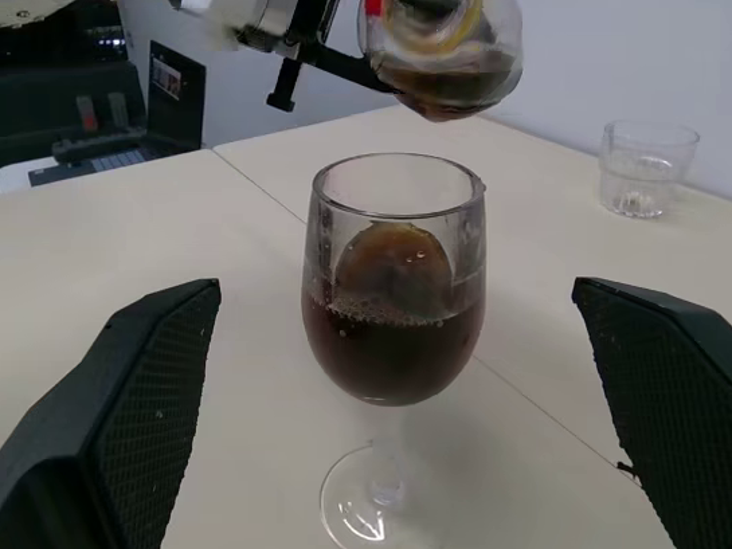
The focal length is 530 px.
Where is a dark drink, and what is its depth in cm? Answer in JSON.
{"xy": [391, 345], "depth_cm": 18.6}
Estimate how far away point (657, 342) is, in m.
0.08
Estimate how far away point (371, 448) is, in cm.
30.3
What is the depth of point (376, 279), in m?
0.18
